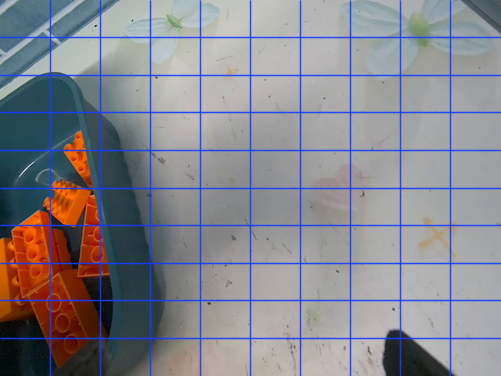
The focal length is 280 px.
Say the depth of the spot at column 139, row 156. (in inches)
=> 10.6 inches.
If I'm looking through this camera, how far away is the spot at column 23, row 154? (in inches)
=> 11.3 inches.
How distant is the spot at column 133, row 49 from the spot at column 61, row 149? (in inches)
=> 5.1 inches.
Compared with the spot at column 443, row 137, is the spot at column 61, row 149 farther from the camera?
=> Yes.
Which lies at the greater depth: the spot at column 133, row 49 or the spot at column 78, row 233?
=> The spot at column 133, row 49.
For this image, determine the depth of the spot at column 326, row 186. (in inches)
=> 8.4 inches.
